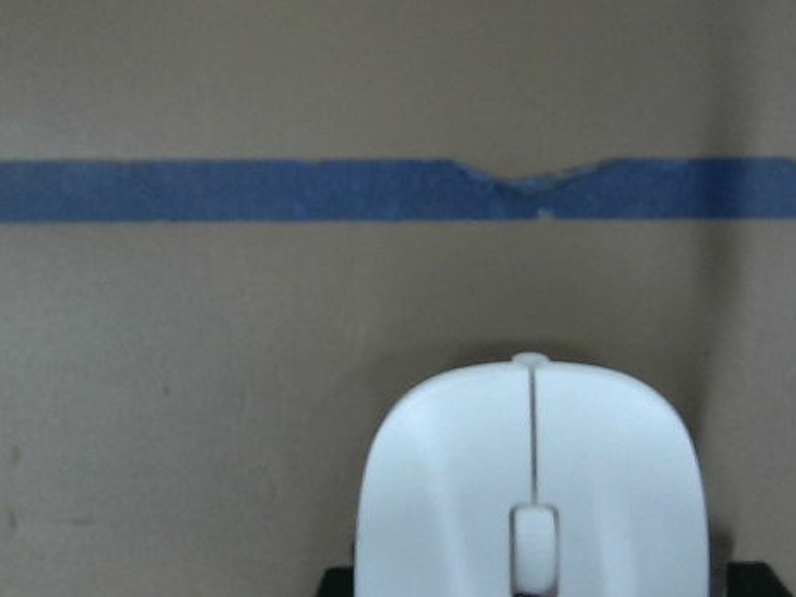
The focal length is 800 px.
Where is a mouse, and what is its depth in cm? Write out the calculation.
Position in the image: (533, 570)
Endpoints: (356, 538), (707, 538)
Apparent span = 707 − 356 = 351 px
True span ≈ 5.5 cm
Distance from the camera = focal length × true span ÷ apparent span = 800 × 5.5 ÷ 351 = 12.5 cm
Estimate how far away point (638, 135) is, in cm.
12.7
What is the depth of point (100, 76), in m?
0.123
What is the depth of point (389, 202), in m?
0.129
